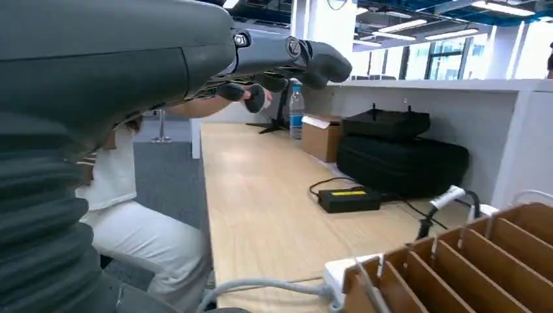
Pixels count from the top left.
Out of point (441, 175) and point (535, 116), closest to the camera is point (535, 116).
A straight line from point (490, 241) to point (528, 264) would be 3.1 centimeters long.
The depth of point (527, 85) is 34.7 centimeters.
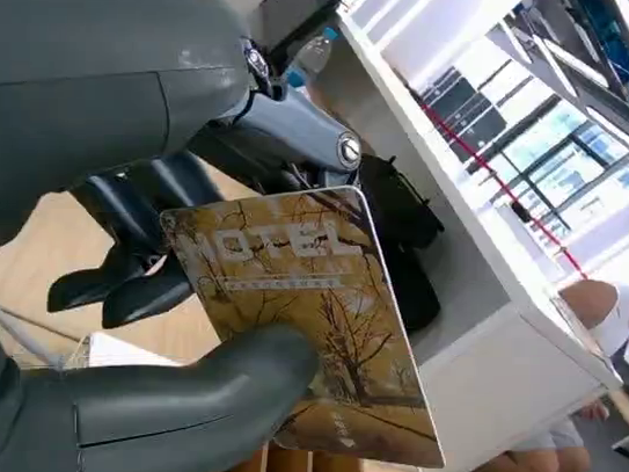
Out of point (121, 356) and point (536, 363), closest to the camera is point (121, 356).
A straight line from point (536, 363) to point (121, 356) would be 35.8 centimeters long.
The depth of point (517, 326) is 42.1 centimeters.
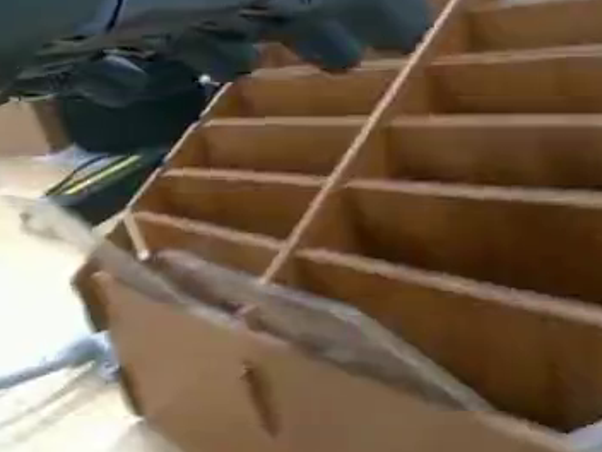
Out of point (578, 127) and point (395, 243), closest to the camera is point (578, 127).
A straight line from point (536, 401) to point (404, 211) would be 6.0 centimeters long.
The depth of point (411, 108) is 22.1 centimeters.
